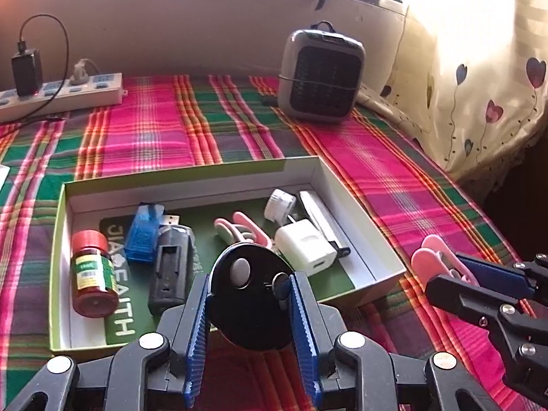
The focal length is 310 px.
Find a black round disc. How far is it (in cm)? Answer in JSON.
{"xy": [248, 312], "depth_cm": 10.9}
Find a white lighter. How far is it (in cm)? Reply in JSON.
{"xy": [322, 219], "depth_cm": 27.5}
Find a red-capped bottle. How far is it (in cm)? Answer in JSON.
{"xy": [91, 279], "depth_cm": 16.9}
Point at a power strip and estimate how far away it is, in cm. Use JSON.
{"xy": [89, 97], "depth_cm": 39.0}
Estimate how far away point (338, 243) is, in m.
0.259
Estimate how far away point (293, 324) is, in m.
0.103
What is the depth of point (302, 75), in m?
0.400
